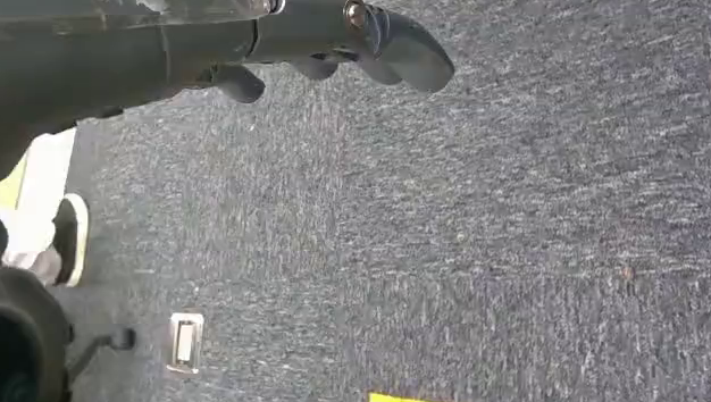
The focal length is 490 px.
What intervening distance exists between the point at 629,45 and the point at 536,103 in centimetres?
11.3

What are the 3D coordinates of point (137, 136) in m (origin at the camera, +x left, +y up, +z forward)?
(0.588, 0.174, 1.285)

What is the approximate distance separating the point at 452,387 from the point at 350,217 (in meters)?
0.293

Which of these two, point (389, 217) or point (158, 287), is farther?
point (158, 287)

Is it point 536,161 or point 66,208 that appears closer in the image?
point 536,161

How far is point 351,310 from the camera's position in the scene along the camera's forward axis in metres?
0.732

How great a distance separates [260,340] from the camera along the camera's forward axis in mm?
852

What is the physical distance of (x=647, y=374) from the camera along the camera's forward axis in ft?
1.589

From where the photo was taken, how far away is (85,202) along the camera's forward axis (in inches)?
55.68

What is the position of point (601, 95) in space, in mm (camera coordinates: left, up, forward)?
(-280, 120, 576)

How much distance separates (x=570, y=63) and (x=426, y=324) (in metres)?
0.371

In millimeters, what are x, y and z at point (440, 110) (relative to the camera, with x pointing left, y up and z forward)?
(-118, 127, 702)

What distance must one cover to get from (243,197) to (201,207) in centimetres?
14.5

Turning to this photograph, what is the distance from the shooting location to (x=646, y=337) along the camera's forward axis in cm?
49.1

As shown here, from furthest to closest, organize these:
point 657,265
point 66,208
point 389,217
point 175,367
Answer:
point 66,208 → point 175,367 → point 389,217 → point 657,265

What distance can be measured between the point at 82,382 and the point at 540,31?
1.310 meters

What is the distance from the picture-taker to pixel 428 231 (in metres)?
0.674

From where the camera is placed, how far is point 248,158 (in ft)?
3.182

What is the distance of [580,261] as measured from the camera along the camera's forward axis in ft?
1.789

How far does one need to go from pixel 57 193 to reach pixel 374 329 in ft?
4.290

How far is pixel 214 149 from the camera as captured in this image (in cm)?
105.2

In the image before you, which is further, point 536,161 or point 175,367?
point 175,367

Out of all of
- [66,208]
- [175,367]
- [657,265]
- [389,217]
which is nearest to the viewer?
[657,265]
